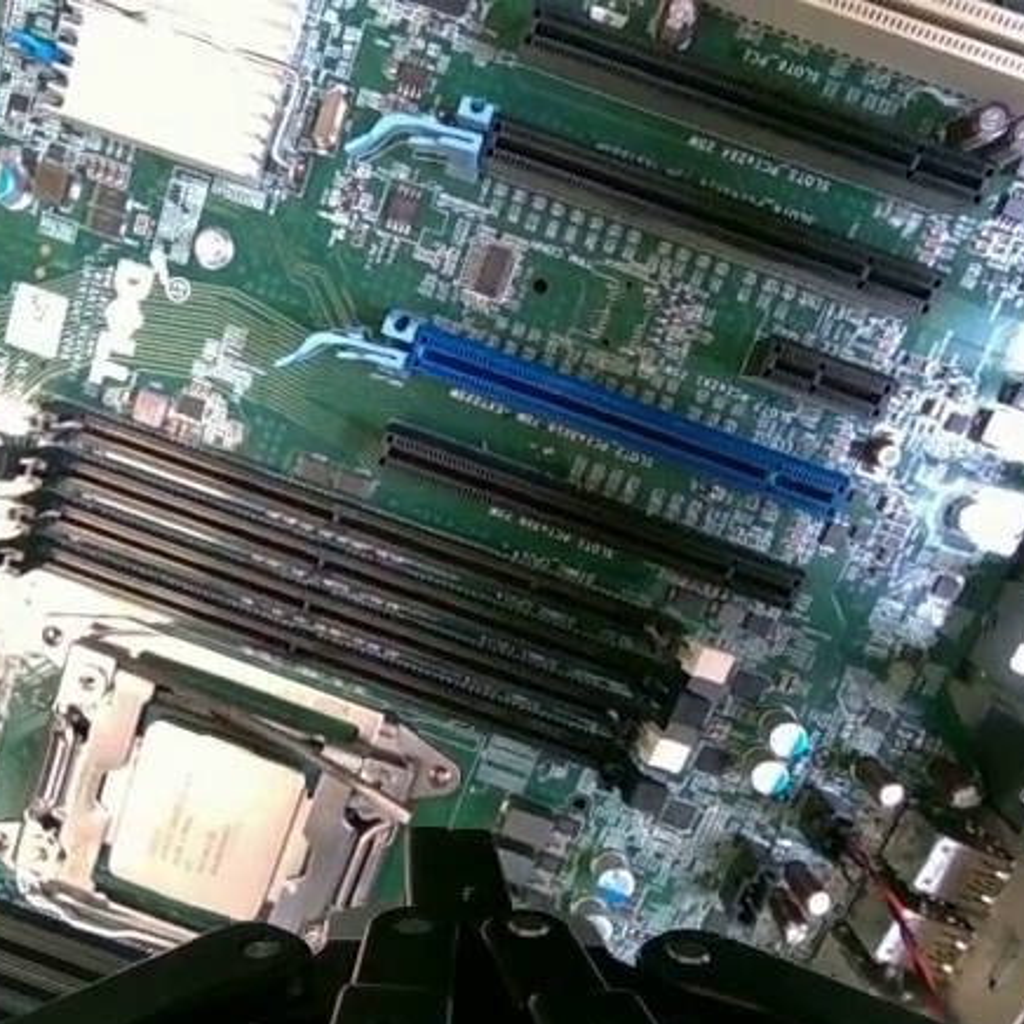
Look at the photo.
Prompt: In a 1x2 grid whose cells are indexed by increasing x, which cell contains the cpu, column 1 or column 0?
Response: Column 0

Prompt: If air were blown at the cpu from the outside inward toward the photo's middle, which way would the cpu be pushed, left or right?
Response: Right

